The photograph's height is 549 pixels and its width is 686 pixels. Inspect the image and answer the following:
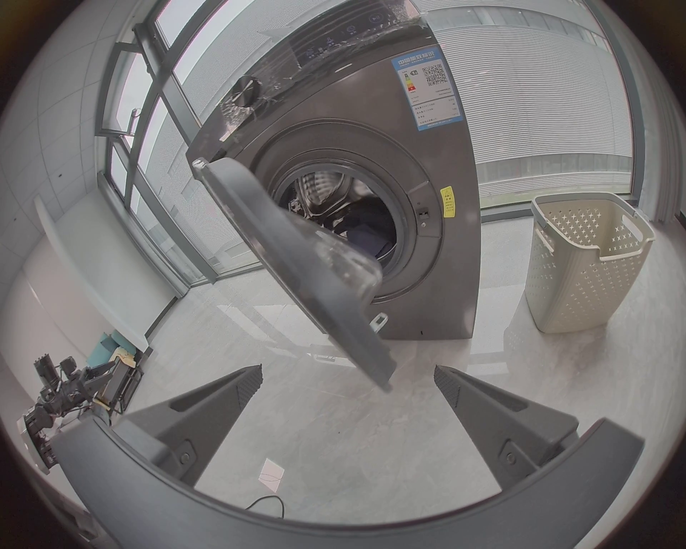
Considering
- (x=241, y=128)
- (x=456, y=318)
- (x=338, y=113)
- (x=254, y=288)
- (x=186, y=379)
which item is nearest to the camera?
(x=338, y=113)

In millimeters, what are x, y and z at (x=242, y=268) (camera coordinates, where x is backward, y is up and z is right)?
(-1971, 66, -1158)

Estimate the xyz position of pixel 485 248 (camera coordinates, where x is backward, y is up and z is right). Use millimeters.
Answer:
(-753, 123, 676)

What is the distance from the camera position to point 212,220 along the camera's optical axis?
63.64 inches

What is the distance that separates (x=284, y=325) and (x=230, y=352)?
1.440 feet

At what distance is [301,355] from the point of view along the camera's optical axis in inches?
30.56

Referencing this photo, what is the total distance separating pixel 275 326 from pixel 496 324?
3.428ft

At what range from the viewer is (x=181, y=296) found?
278.4 cm

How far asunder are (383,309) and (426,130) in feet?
1.440

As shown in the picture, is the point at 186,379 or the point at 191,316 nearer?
the point at 186,379

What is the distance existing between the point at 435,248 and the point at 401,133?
0.714 ft

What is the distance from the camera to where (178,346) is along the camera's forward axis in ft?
4.668

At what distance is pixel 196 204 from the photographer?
1517 millimetres

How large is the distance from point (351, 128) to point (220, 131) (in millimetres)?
275

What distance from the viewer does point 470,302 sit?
40.1 cm

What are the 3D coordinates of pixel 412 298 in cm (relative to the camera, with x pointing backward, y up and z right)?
(-45.6, -6.3, 17.7)

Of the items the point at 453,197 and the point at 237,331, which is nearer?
the point at 453,197

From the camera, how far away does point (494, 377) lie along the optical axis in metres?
0.396

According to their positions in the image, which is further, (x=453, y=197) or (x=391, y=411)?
(x=391, y=411)

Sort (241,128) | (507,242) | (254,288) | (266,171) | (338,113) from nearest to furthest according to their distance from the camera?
(338,113)
(241,128)
(266,171)
(507,242)
(254,288)

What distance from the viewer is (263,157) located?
310 mm

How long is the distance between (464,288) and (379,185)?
294 millimetres

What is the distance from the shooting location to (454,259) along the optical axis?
0.339 m
